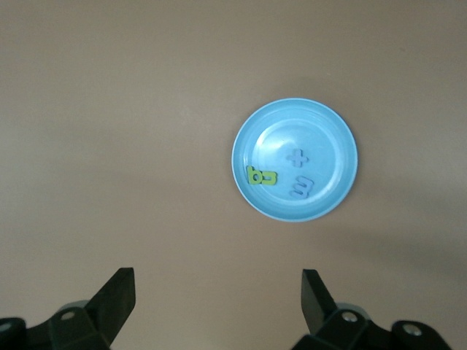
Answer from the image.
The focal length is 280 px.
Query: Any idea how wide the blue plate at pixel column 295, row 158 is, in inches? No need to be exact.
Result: 8 inches
